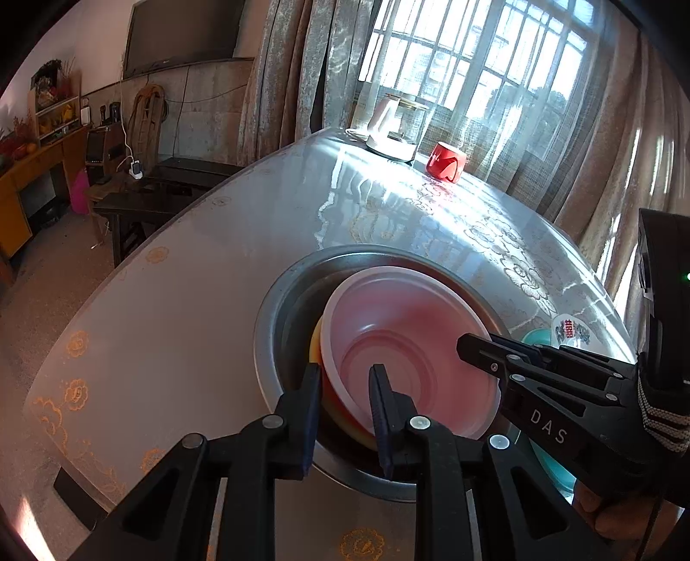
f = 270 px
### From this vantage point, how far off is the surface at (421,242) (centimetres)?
In this image, the depth of the surface at (421,242) is roughly 33.3 centimetres.

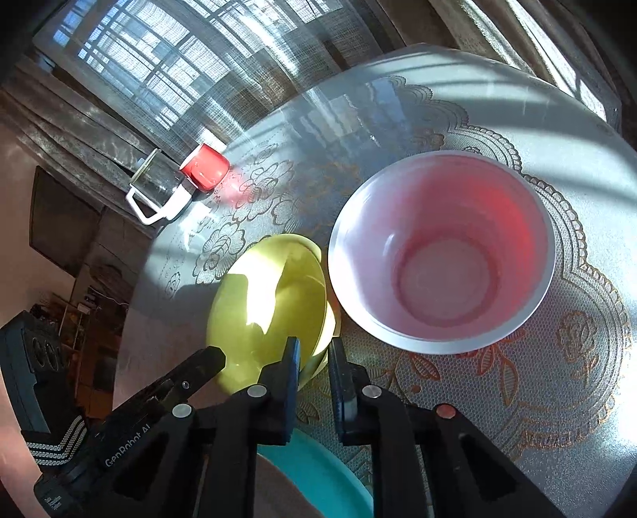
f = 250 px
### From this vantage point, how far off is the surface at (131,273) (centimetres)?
In this image, the depth of the surface at (131,273) is roughly 146.5 centimetres.

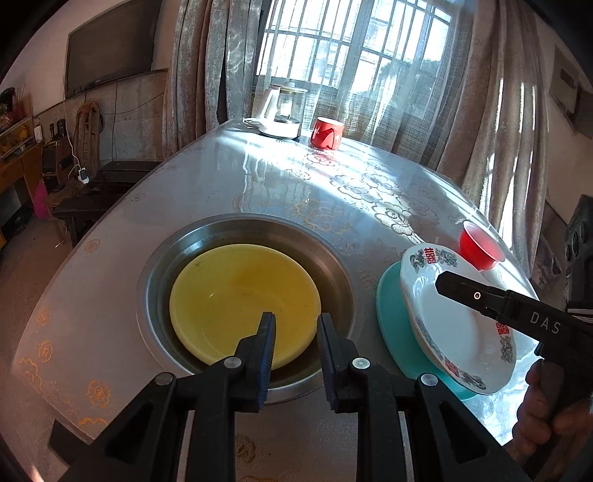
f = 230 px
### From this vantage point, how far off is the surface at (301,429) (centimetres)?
In this image, the depth of the surface at (301,429) is roughly 14.0 centimetres.

